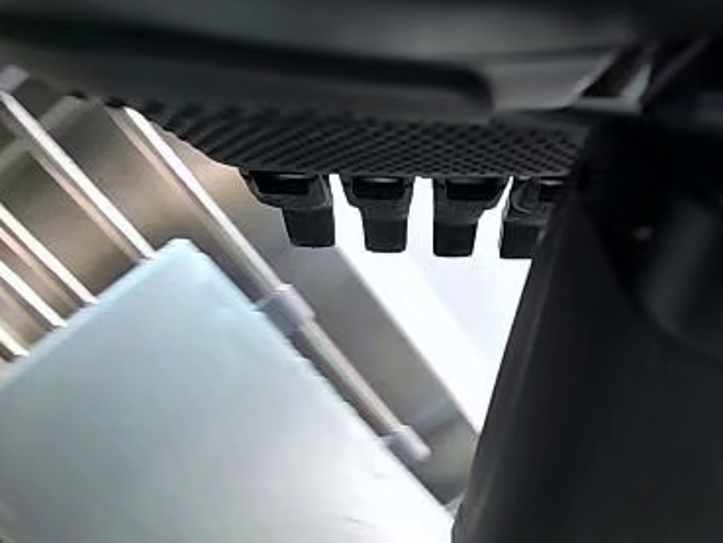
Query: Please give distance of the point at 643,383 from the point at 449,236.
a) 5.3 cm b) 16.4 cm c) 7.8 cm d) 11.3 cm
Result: d) 11.3 cm
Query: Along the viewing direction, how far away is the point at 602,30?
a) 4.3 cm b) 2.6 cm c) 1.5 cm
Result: a) 4.3 cm
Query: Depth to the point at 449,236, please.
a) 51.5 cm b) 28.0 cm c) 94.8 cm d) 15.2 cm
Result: d) 15.2 cm
